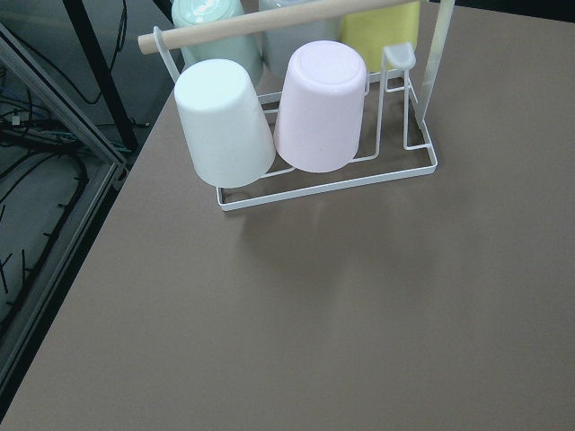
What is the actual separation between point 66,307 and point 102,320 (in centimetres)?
4.3

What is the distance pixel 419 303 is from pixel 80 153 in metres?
1.31

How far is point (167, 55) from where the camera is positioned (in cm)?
32.0

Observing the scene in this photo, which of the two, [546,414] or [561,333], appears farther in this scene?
[561,333]

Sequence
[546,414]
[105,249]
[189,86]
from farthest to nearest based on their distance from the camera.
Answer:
[105,249], [546,414], [189,86]

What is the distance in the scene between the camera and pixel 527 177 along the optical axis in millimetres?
416

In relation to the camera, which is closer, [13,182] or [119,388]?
[119,388]

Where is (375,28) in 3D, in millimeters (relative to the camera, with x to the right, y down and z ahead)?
(74, -161, 353)

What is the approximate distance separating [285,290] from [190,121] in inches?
7.18

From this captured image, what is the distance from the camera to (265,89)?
497 mm

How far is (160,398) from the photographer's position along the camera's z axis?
0.37 metres

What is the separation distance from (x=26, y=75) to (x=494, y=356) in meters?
1.10

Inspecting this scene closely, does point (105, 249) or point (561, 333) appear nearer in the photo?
point (561, 333)

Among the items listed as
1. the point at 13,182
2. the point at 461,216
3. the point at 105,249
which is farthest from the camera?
the point at 13,182

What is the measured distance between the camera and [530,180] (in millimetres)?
415

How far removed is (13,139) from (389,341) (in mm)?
1495

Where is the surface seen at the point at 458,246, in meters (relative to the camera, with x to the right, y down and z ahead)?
(0.162, 0.027, 0.398)

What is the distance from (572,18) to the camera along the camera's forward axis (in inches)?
20.47

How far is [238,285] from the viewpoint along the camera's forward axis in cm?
40.6

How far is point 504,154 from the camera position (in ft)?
1.41

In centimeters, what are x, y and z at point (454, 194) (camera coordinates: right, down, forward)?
(16.6, -2.4, 41.8)

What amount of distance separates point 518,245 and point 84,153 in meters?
1.35

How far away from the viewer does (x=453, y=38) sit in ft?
1.62
